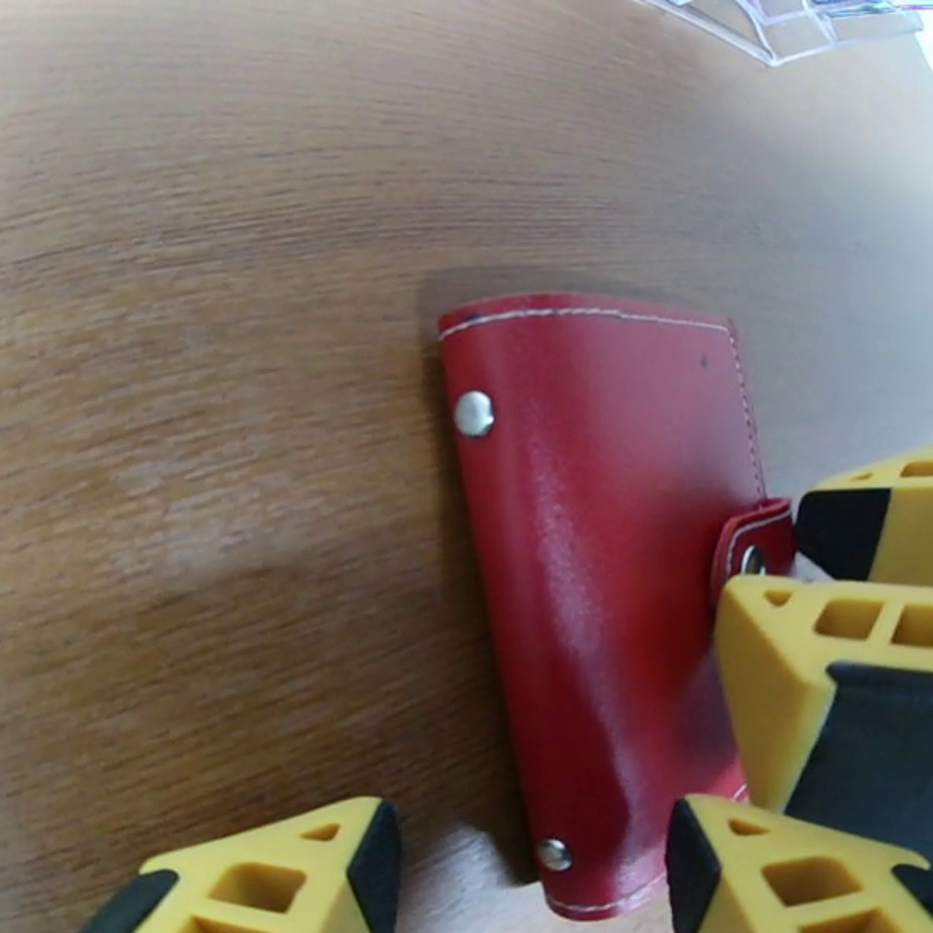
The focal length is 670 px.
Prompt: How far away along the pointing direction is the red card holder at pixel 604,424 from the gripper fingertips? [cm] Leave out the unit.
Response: 3.7

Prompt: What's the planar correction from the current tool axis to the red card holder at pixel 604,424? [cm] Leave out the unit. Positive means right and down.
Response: 0.8, -4.7

